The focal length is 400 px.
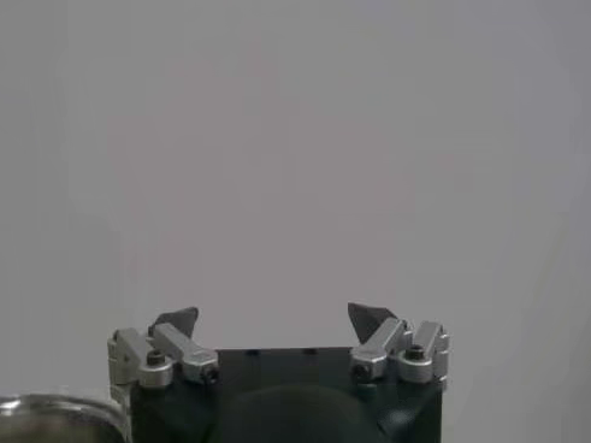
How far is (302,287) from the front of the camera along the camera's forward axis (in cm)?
57.9

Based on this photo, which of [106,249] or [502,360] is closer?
[502,360]

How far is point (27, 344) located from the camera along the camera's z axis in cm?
61.4

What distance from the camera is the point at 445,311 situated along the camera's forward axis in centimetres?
55.6

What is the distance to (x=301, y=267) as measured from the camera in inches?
22.87

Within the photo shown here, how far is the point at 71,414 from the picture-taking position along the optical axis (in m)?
0.376

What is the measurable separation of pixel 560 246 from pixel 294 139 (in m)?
0.387

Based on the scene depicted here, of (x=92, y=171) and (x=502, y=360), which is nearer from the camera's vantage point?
(x=502, y=360)

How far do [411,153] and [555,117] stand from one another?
0.193m

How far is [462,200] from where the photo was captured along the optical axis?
56.5cm

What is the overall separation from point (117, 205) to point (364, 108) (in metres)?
0.409

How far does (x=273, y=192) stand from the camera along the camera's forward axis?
59.2 centimetres

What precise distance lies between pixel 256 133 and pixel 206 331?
0.310 meters

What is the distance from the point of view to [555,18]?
0.570 m

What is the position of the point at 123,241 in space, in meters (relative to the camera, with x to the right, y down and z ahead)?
(-0.275, 0.032, 0.612)

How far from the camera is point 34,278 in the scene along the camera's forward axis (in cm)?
62.0

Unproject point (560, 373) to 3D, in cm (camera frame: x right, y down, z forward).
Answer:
(34.2, 19.8, 53.5)

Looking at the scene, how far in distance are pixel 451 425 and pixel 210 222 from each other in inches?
17.41

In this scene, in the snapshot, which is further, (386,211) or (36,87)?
(36,87)

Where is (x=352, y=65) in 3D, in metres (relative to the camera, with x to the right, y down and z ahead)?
(0.081, -0.228, 0.592)

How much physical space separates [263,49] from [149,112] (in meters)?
0.204
